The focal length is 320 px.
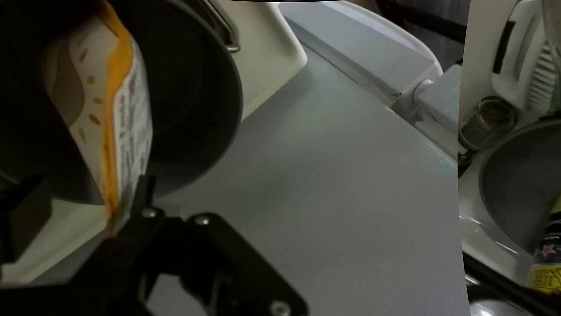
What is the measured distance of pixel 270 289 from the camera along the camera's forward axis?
86mm

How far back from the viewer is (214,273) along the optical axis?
8.9 cm

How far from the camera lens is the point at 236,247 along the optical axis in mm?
101

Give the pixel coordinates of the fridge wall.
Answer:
(328,197)

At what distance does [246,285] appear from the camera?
8.7 centimetres

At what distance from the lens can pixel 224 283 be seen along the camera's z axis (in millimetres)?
93
